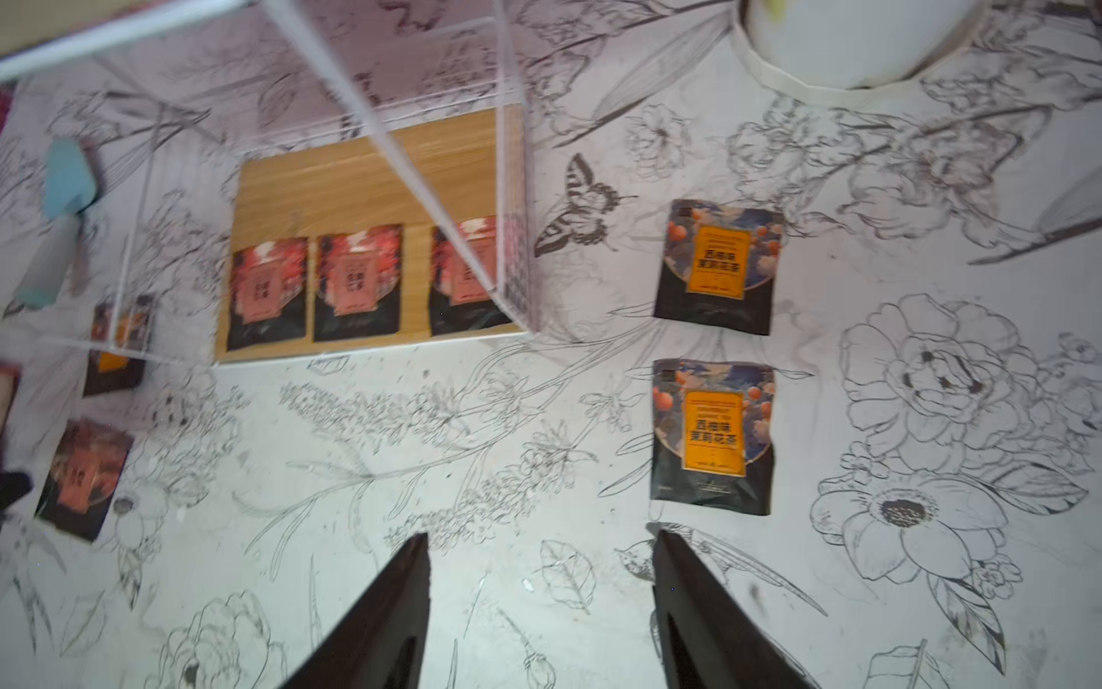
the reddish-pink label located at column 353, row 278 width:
1.5 in
